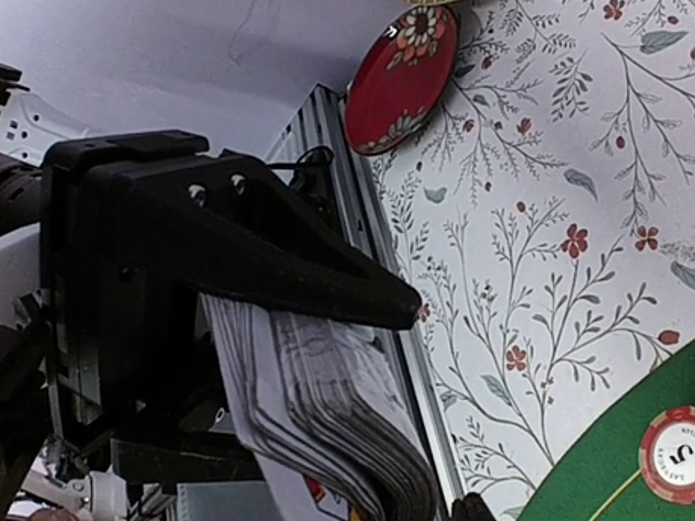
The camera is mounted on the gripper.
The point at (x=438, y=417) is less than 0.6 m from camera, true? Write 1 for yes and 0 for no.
1
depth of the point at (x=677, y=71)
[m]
0.236 m
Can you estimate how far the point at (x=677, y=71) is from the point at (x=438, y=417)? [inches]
10.4 in
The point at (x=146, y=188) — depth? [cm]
11.5 cm
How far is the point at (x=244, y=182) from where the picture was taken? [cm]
15.1 cm
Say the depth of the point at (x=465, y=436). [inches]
12.0 in
